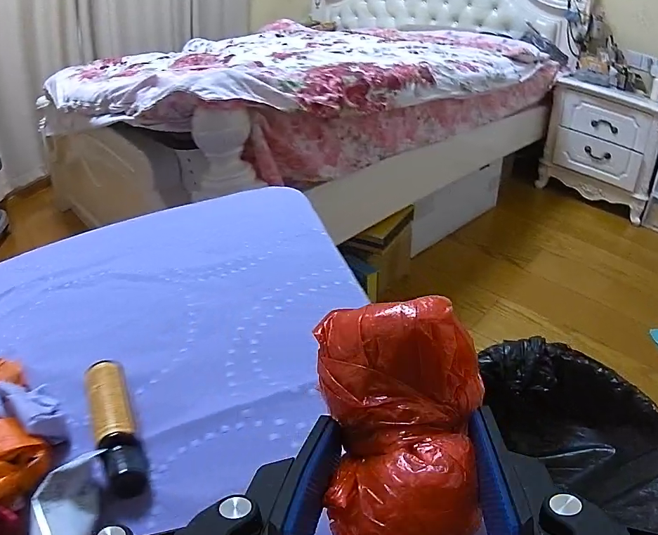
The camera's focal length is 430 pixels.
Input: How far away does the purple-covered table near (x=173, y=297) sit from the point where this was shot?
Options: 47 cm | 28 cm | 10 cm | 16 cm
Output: 28 cm
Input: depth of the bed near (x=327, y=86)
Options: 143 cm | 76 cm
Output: 76 cm
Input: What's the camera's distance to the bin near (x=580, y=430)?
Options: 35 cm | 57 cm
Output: 35 cm
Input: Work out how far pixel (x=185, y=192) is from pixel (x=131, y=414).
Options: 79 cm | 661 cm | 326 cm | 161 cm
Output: 79 cm
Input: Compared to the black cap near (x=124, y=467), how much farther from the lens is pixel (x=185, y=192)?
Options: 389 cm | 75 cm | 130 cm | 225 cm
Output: 75 cm
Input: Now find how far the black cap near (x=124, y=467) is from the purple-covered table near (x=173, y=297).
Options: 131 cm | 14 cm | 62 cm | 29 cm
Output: 14 cm
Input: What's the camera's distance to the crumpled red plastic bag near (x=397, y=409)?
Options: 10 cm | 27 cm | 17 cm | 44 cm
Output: 10 cm
